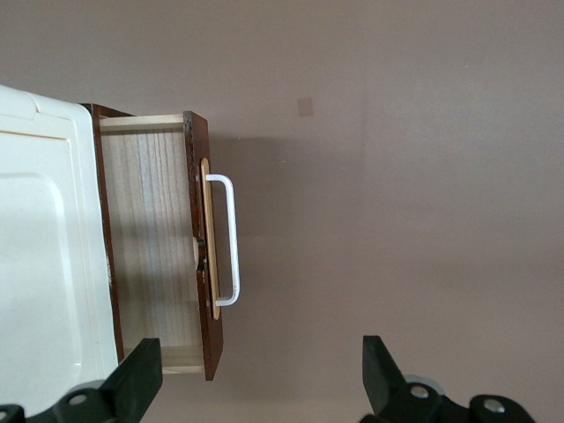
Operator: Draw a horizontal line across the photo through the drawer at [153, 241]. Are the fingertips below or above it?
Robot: below
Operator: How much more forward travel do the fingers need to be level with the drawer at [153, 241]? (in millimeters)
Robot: around 276 millimeters
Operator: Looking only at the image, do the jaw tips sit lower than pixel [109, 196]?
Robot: yes
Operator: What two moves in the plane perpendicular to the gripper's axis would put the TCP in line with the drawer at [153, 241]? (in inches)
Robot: 6.1 inches to the left, then 1.0 inches down
